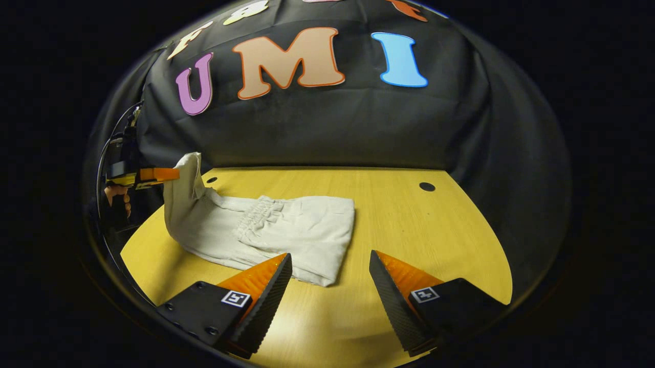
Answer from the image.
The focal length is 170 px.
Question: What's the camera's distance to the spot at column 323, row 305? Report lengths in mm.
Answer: roughly 192 millimeters

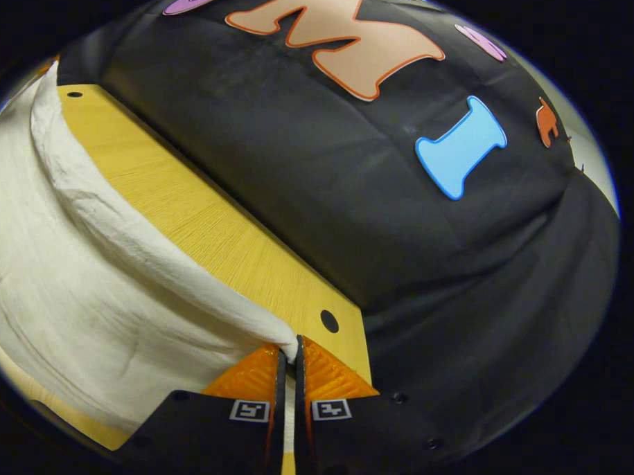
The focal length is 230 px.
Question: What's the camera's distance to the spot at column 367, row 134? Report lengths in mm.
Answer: roughly 345 millimeters

